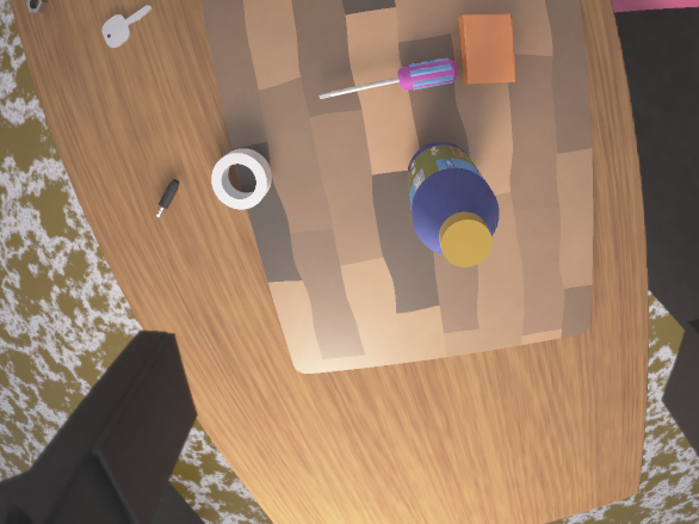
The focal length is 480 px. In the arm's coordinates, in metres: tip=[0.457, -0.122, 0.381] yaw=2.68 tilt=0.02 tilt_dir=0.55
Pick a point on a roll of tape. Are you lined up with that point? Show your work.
Roll of tape: at (226, 185)
Going straight down, the gripper lands at: (401, 115)
Gap right in the image ≈ -0.154 m
Gap up in the image ≈ -0.056 m
Image right, in the arm's axes = (cos(yaw), sin(yaw)) = (cos(2.68), sin(2.68)) = (-0.895, 0.445)
Image up, in the arm's axes = (-sin(yaw), cos(yaw)) = (-0.445, -0.895)
Move = gap right × image right + gap up × image up = -0.154 × (-0.895, 0.445) + (-0.056) × (-0.445, -0.895) = (0.163, -0.018) m
Goal = tip + move = (0.457, -0.122) + (0.163, -0.018) = (0.620, -0.140) m
Length of the move = √(0.163² + (-0.018)²) = 0.164 m
Lined up (within 0.02 m)? 0.164 ≥ 0.02, so no
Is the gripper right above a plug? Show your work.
Plug: at (168, 196)
Going straight down, the gripper lands at: (401, 115)
Gap right in the image ≈ -0.216 m
Gap up in the image ≈ -0.065 m
Image right, in the arm's axes = (cos(yaw), sin(yaw)) = (cos(2.68), sin(2.68)) = (-0.895, 0.445)
Image up, in the arm's axes = (-sin(yaw), cos(yaw)) = (-0.445, -0.895)
Move = gap right × image right + gap up × image up = -0.216 × (-0.895, 0.445) + (-0.065) × (-0.445, -0.895) = (0.222, -0.038) m
Goal = tip + move = (0.457, -0.122) + (0.222, -0.038) = (0.679, -0.160) m
Length of the move = √(0.222² + (-0.038)²) = 0.225 m
Lined up (within 0.02 m)? 0.225 ≥ 0.02, so no
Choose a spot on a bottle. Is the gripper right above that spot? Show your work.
Bottle: at (451, 204)
Going straight down, the gripper lands at: (401, 115)
Gap right in the image ≈ 0.028 m
Gap up in the image ≈ -0.036 m
Image right, in the arm's axes = (cos(yaw), sin(yaw)) = (cos(2.68), sin(2.68)) = (-0.895, 0.445)
Image up, in the arm's axes = (-sin(yaw), cos(yaw)) = (-0.445, -0.895)
Move = gap right × image right + gap up × image up = 0.028 × (-0.895, 0.445) + (-0.036) × (-0.445, -0.895) = (-0.009, 0.045) m
Goal = tip + move = (0.457, -0.122) + (-0.009, 0.045) = (0.448, -0.077) m
Length of the move = √((-0.009)² + 0.045²) = 0.046 m
Lined up (within 0.02 m)? 0.046 ≥ 0.02, so no
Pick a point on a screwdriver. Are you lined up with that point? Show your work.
Screwdriver: at (412, 76)
Going straight down, the gripper lands at: (401, 115)
Gap right in the image ≈ 0.008 m
Gap up in the image ≈ 0.034 m
Image right, in the arm's axes = (cos(yaw), sin(yaw)) = (cos(2.68), sin(2.68)) = (-0.895, 0.445)
Image up, in the arm's axes = (-sin(yaw), cos(yaw)) = (-0.445, -0.895)
Move = gap right × image right + gap up × image up = 0.008 × (-0.895, 0.445) + 0.034 × (-0.445, -0.895) = (-0.022, -0.027) m
Goal = tip + move = (0.457, -0.122) + (-0.022, -0.027) = (0.435, -0.149) m
Length of the move = √((-0.022)² + (-0.027)²) = 0.035 m
Lined up (within 0.02 m)? 0.035 ≥ 0.02, so no
